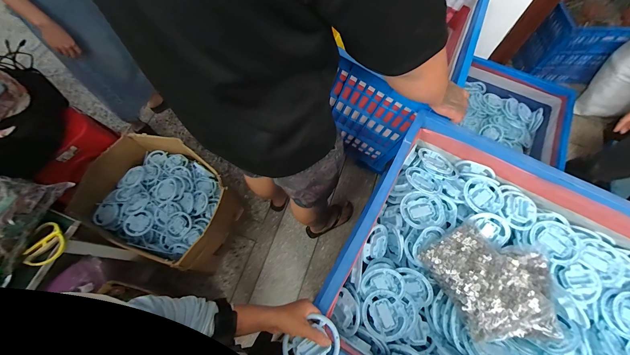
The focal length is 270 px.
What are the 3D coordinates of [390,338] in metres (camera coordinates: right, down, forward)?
(0.171, 0.365, 0.609)

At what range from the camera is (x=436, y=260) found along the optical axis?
2.057ft

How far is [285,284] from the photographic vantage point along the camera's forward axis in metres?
1.293

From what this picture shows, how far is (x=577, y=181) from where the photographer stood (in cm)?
62.6

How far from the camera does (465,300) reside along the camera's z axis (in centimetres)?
58.5

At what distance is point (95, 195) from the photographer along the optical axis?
107.1cm

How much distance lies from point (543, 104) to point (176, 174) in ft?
5.726

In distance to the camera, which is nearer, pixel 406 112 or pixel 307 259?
pixel 406 112

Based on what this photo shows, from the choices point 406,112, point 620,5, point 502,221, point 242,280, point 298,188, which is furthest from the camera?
point 620,5

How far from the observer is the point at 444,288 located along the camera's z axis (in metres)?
0.621

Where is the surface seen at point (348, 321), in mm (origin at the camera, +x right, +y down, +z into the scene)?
(78, 329, 613)

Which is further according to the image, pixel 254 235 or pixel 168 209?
pixel 254 235

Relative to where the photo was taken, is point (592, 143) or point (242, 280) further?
point (592, 143)

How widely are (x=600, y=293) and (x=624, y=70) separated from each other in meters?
1.488

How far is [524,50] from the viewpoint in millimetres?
1718

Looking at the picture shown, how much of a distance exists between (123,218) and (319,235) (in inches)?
33.09

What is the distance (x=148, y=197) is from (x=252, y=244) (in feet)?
1.711

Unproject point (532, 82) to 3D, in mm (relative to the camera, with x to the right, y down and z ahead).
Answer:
(1065, -463, 1311)

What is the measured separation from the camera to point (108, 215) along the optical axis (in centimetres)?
107.3

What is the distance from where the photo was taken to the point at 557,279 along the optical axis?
0.624 m

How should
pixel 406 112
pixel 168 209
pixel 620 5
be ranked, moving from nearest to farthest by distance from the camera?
1. pixel 406 112
2. pixel 168 209
3. pixel 620 5

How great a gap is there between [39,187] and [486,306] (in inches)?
41.48

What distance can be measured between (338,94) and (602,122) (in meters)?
1.731
